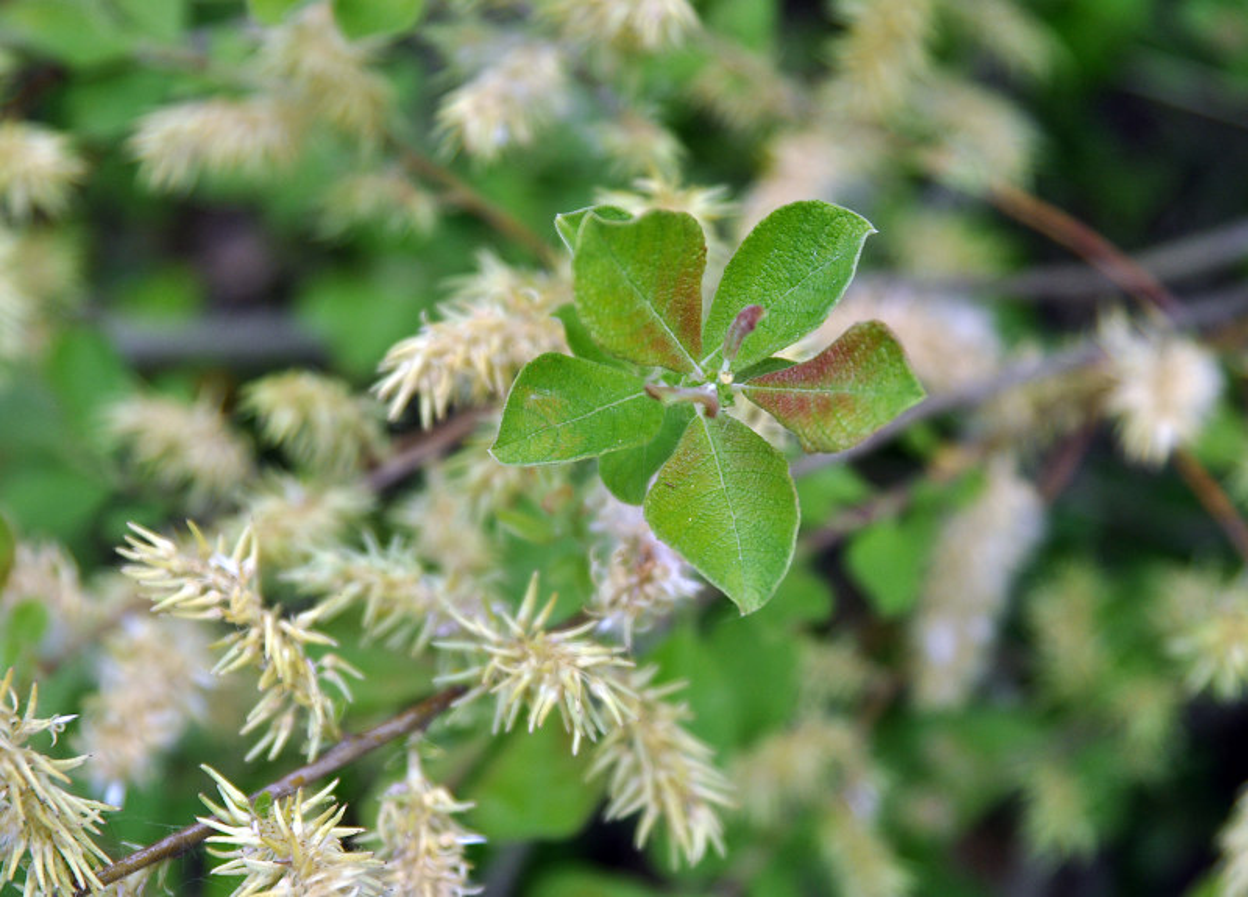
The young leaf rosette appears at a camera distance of 6.2 inches.
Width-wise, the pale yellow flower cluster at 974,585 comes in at 0.6 inches.
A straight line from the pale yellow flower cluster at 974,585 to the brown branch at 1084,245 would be 2.5 inches long.
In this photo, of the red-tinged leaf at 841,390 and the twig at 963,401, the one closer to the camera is the red-tinged leaf.
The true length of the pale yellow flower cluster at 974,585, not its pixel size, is 1.8 inches.
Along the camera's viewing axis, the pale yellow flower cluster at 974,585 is 10.0 inches out.
